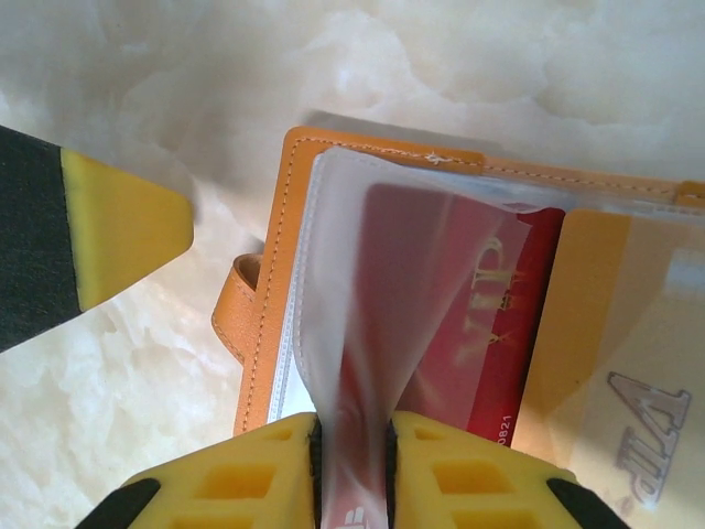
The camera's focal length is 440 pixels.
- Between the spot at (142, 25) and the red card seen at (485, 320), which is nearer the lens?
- the red card seen at (485, 320)
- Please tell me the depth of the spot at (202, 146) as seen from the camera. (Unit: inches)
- 6.0 in
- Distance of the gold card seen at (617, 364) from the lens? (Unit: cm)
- 9.0 cm
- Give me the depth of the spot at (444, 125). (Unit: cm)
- 11.9 cm
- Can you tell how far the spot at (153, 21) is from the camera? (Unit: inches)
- 6.1 in
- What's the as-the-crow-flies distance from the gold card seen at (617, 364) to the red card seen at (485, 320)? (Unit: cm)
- 2.8 cm
